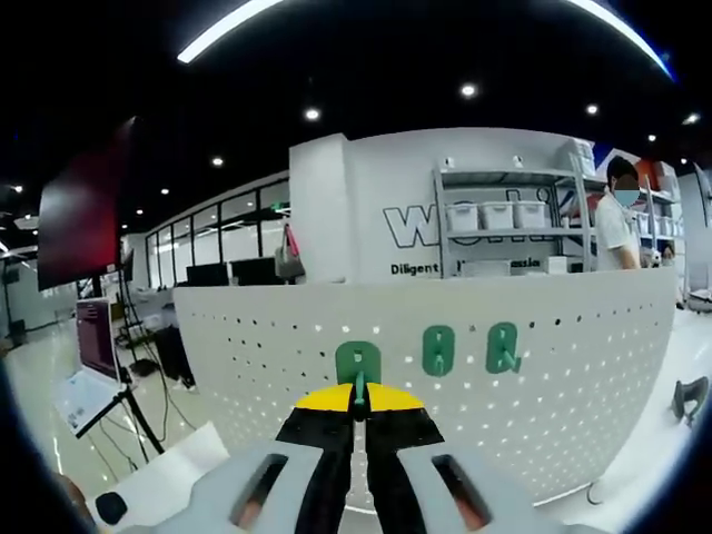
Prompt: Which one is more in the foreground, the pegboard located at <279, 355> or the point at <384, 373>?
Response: point at <384, 373>

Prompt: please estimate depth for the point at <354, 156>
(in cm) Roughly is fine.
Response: 261

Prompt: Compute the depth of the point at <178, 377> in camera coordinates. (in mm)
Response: 1735

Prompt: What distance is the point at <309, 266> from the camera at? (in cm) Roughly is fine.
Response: 259

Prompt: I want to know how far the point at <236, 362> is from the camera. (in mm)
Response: 246

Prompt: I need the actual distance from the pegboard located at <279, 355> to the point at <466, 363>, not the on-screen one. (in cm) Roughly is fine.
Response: 18

